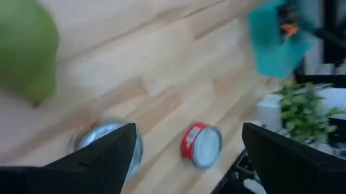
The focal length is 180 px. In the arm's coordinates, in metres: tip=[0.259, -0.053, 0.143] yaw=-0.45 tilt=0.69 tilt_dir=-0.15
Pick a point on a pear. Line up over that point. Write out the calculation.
Pear: pixel (24, 51)
Going straight down, the gripper lands at: (108, 98)
Gap right in the image: about -0.079 m
Gap up in the image: about 0.051 m
Image right, in the arm's axes = (cos(yaw), sin(yaw)) = (cos(-0.45), sin(-0.45)) = (0.900, -0.435)
Image up, in the arm's axes = (-sin(yaw), cos(yaw)) = (0.435, 0.900)
Move = gap right * image right + gap up * image up = -0.079 * (0.900, -0.435) + 0.051 * (0.435, 0.900) = (-0.049, 0.080) m
New position = tip + move = (0.259, -0.053) + (-0.049, 0.080) = (0.210, 0.027) m
Length of the move = sqrt((-0.049)^2 + 0.080^2) = 0.094 m
Lined up before the move (within 0.02 m)? 0.094 >= 0.02, so no
